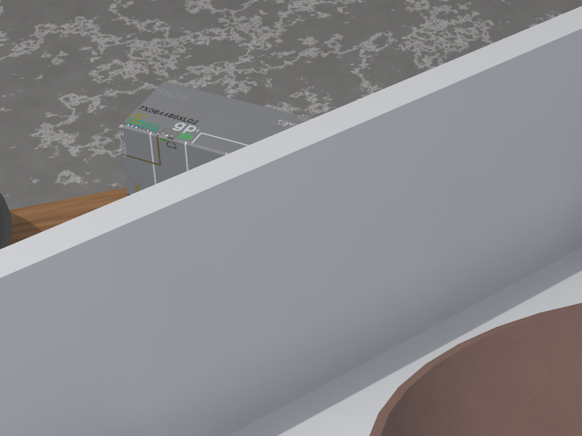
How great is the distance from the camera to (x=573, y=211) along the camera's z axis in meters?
0.531

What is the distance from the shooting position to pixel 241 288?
432mm

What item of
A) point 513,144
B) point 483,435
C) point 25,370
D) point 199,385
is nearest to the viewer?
point 483,435

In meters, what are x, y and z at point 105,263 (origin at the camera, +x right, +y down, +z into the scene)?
(-0.057, 0.014, 0.388)

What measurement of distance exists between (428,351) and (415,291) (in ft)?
0.088

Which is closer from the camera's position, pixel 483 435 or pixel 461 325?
pixel 483 435

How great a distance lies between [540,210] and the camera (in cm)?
51.6

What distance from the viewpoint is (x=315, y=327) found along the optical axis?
1.536 feet

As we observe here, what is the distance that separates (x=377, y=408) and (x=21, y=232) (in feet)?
0.626

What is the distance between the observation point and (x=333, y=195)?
1.426 ft

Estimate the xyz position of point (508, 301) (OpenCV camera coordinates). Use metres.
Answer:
(0.090, 0.035, 0.525)

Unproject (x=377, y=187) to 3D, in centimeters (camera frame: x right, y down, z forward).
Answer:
(3.1, -1.1, 44.7)

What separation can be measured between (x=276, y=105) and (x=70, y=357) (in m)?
1.596

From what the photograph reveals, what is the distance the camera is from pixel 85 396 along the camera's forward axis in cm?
41.5

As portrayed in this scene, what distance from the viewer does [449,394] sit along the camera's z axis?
367 millimetres

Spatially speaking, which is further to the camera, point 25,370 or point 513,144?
point 513,144

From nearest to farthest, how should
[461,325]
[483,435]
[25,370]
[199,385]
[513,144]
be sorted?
[483,435] < [25,370] < [199,385] < [513,144] < [461,325]

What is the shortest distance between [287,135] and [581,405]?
5.03 inches

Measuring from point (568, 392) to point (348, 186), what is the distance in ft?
0.343

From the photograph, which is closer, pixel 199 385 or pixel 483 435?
pixel 483 435

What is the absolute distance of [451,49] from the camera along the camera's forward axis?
2096 millimetres

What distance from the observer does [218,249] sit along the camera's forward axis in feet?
1.362
